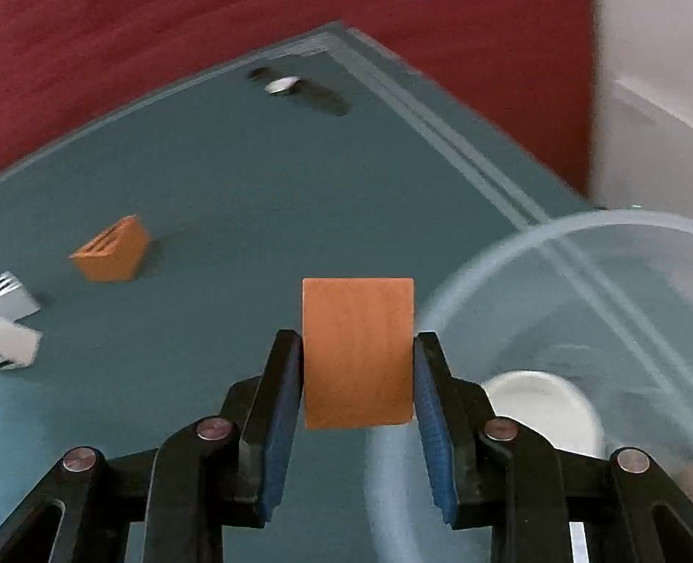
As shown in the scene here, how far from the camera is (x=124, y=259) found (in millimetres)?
290

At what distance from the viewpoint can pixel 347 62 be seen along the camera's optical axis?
46.0 centimetres

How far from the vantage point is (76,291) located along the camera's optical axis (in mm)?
303

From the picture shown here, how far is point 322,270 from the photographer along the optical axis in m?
0.27

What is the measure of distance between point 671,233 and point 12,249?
0.54 m

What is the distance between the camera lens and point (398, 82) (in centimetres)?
40.5

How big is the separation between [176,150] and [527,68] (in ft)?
2.08

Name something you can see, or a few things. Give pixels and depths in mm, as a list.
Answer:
- orange block (358,352): 117 mm

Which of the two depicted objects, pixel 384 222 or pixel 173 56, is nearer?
pixel 384 222

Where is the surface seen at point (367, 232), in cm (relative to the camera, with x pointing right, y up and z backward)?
(1.3, 3.1, -27.9)

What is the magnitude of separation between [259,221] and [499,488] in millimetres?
267

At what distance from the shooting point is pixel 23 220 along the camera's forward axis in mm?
404

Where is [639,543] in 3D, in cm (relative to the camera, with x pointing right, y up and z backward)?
(4.3, -4.1, -4.8)

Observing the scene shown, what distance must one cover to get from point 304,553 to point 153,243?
24.7cm

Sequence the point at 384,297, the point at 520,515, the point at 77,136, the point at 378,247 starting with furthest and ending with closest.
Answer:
the point at 77,136
the point at 378,247
the point at 384,297
the point at 520,515

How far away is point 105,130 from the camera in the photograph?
0.50 meters

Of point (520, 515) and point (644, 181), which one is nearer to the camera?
point (520, 515)

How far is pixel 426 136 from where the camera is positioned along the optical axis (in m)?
0.34
